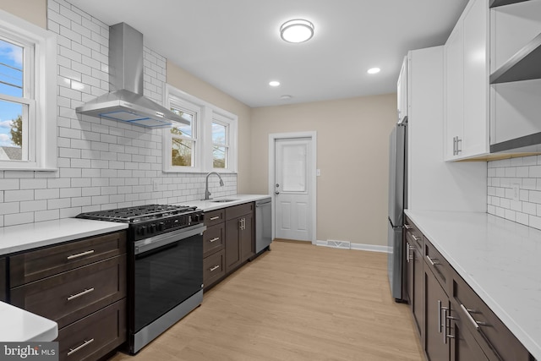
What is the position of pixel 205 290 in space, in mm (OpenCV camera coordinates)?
(-725, 1232, 2955)

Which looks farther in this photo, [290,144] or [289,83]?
[290,144]

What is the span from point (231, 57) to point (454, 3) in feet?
7.19

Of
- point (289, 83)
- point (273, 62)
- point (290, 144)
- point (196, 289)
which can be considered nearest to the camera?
point (196, 289)

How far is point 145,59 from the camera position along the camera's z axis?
2.87m

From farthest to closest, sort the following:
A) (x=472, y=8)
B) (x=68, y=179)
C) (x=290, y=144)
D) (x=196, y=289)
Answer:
1. (x=290, y=144)
2. (x=196, y=289)
3. (x=68, y=179)
4. (x=472, y=8)

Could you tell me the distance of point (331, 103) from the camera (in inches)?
189

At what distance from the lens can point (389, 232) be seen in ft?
10.2

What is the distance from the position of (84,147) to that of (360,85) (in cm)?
368

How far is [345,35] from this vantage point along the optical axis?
2643 millimetres

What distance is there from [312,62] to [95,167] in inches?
103

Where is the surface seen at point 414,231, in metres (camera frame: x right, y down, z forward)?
(1.15, 0.40, 2.10)

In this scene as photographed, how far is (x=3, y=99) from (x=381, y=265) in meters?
4.33

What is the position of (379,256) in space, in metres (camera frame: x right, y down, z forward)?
(1.75, 1.21, 4.21)

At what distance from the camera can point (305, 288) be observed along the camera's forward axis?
303cm

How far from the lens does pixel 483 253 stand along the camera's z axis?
117 cm

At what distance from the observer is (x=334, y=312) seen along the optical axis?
8.22 feet

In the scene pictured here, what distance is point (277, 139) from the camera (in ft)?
17.4

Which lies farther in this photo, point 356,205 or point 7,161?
point 356,205

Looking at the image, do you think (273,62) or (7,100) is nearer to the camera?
(7,100)

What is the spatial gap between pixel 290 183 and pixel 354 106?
185 cm

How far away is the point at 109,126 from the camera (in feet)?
8.11

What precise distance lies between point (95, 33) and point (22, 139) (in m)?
1.14
